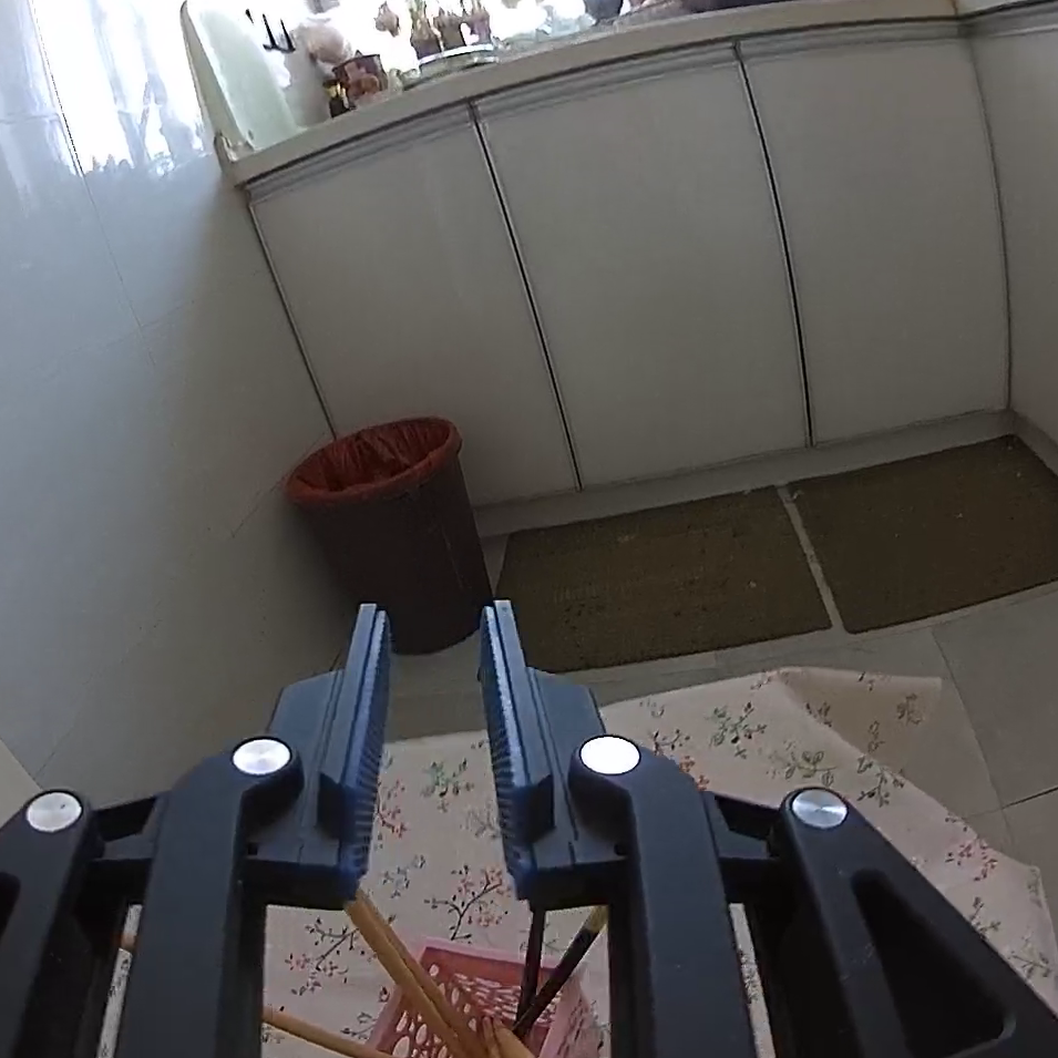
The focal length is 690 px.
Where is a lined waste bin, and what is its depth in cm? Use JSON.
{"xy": [383, 494], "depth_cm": 88.7}
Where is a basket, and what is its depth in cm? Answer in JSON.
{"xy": [482, 979], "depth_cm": 23.6}
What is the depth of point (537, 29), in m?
1.318
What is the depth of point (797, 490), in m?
1.047
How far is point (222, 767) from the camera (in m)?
0.074
